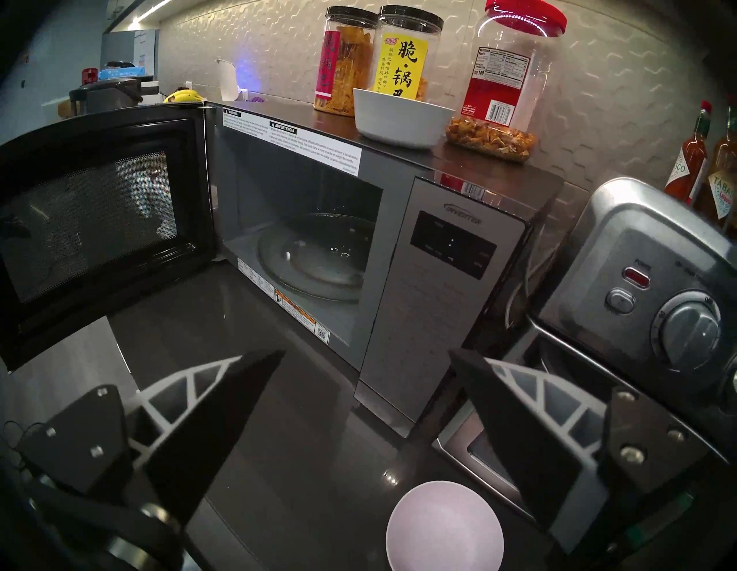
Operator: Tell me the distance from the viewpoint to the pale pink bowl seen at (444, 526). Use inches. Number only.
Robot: 10.2
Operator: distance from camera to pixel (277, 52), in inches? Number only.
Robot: 29.1
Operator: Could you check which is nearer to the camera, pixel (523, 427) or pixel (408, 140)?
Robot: pixel (523, 427)
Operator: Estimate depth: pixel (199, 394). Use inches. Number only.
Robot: 2.9
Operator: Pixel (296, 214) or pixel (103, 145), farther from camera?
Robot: pixel (296, 214)
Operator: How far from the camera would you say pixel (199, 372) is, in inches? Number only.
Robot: 3.2
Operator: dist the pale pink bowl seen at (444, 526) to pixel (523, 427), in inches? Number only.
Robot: 11.8
